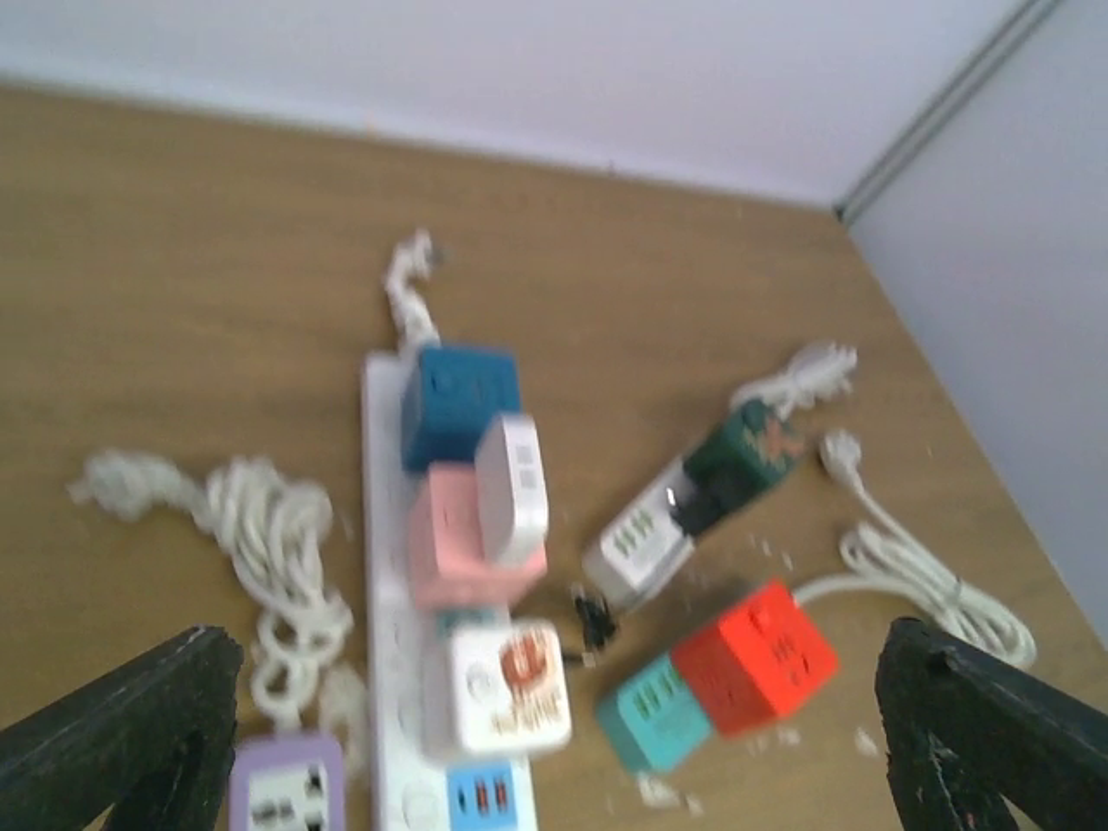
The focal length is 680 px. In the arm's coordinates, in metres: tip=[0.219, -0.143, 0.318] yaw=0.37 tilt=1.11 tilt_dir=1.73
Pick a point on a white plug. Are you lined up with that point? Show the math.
White plug: pixel (513, 509)
Spot straight below the gripper: below the image
Offset right in the image ≈ 0.048 m
Offset up in the image ≈ 0.115 m
Image right, in the arm's axes = (cos(yaw), sin(yaw)) = (cos(0.37), sin(0.37)) = (0.932, 0.362)
Image up, in the arm's axes = (-sin(yaw), cos(yaw)) = (-0.362, 0.932)
Move = offset right · image right + offset up · image up = 0.048 · (0.932, 0.362) + 0.115 · (-0.362, 0.932) = (0.003, 0.125) m
Target = tip + move = (0.219, -0.143) + (0.003, 0.125) = (0.222, -0.018) m
Length of the move = √(0.003² + 0.125²) = 0.125 m
Lined up (within 0.02 m)? 0.125 ≥ 0.02, so no
